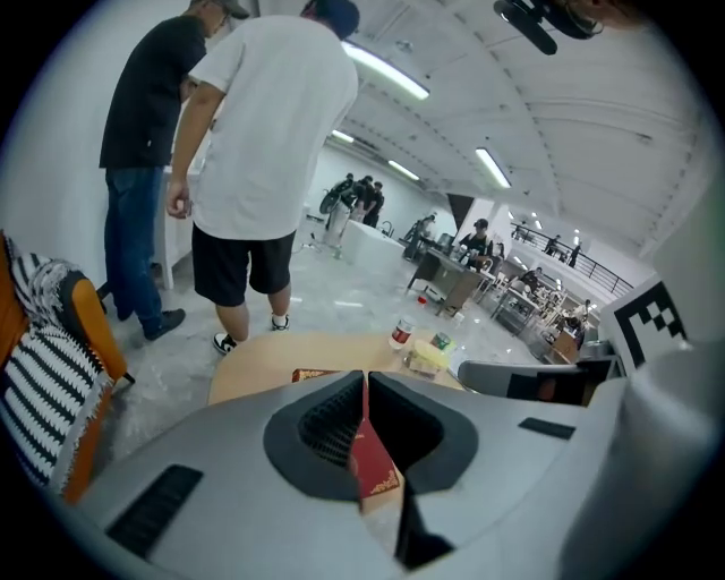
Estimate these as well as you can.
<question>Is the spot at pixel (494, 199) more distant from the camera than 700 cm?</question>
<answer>no</answer>
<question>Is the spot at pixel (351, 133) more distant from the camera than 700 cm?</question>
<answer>no</answer>
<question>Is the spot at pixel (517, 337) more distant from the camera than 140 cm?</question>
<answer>yes</answer>
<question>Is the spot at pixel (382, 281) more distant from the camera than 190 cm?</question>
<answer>yes</answer>
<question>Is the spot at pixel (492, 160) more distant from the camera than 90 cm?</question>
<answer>yes</answer>
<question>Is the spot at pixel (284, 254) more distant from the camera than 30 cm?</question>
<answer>yes</answer>
